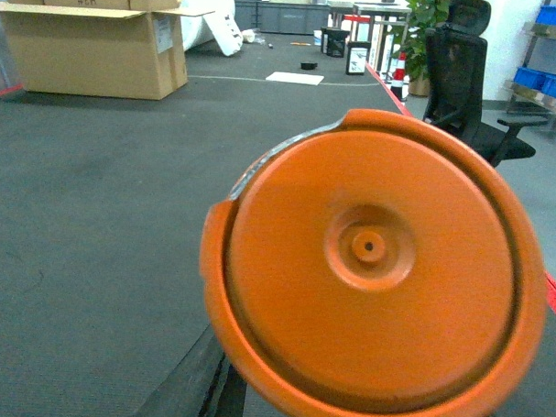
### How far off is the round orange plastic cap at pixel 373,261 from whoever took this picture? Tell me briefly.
Estimated at 2.6 inches.

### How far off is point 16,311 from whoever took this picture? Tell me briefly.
Estimated at 16.7 inches.

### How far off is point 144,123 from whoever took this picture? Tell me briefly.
Estimated at 38.8 inches.

